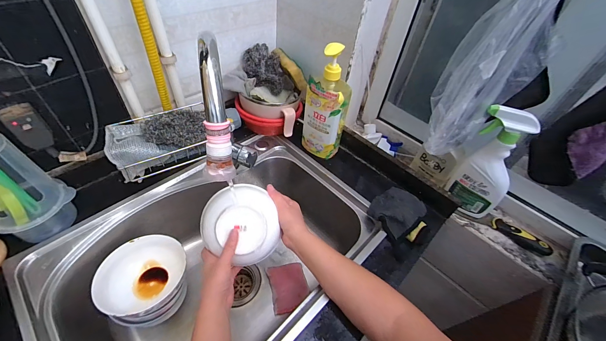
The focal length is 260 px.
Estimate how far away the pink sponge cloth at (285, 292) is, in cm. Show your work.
Opposite edges: (280, 265), (290, 312)
Real size across the line of sight ≈ 11.6 cm
Size in pixels = √((290 - 280)² + (312 - 265)²) = 48 px
Depth = focal length × real size / size in pixels = 260 × 11.6 / 48 = 62.8 cm
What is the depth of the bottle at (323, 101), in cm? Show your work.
Opposite edges: (341, 43), (314, 155)
Real size across the line of sight ≈ 26.2 cm
Size in pixels = √((341 - 314)² + (155 - 43)²) = 115 px
Depth = focal length × real size / size in pixels = 260 × 26.2 / 115 = 59.2 cm
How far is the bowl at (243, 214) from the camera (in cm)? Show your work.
Opposite edges: (240, 183), (240, 266)
Real size across the line of sight ≈ 14.8 cm
Size in pixels = 266 - 183 = 83 px
Depth = focal length × real size / size in pixels = 260 × 14.8 / 83 = 46.4 cm
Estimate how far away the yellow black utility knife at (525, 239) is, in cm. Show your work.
Opposite edges: (490, 221), (551, 254)
Real size across the line of sight ≈ 14.8 cm
Size in pixels = √((551 - 490)² + (254 - 221)²) = 69 px
Depth = focal length × real size / size in pixels = 260 × 14.8 / 69 = 55.8 cm
